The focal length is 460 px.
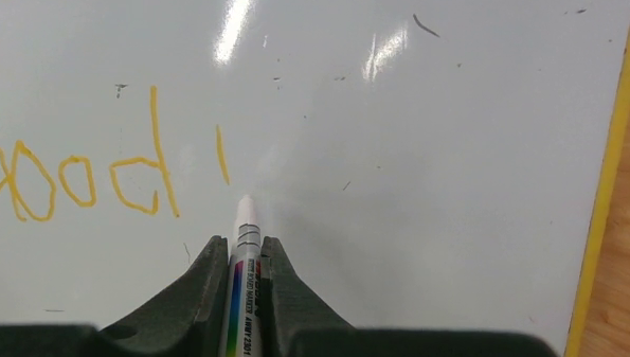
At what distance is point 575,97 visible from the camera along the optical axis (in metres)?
0.193

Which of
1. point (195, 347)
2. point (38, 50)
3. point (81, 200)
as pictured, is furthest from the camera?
point (81, 200)

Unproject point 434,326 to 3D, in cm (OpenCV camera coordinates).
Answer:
(5.9, 7.4, 23.1)

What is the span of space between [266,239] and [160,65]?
98 mm

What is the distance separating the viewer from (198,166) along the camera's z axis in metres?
0.207

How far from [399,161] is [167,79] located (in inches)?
4.23

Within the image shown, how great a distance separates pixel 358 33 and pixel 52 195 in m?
0.164

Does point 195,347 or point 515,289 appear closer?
point 195,347

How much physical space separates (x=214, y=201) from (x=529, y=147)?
0.140 m

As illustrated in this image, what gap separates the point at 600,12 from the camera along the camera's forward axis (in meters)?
0.183

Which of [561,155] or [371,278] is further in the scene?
[371,278]

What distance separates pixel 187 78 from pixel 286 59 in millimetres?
44

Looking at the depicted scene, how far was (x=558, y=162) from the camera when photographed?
0.661ft

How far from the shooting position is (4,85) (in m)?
0.195

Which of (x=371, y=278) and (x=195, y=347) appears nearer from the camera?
(x=195, y=347)

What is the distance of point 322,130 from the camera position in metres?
0.200

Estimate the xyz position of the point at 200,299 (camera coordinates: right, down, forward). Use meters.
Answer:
(-0.024, 0.025, 0.092)

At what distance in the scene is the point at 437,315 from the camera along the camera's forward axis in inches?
9.01

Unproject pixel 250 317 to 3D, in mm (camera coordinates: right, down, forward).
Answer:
(-15, 31, 100)

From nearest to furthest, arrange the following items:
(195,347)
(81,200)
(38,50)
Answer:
(195,347), (38,50), (81,200)

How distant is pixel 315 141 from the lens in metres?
0.202

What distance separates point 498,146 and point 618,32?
0.191ft

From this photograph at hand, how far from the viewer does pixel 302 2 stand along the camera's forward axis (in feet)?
0.602
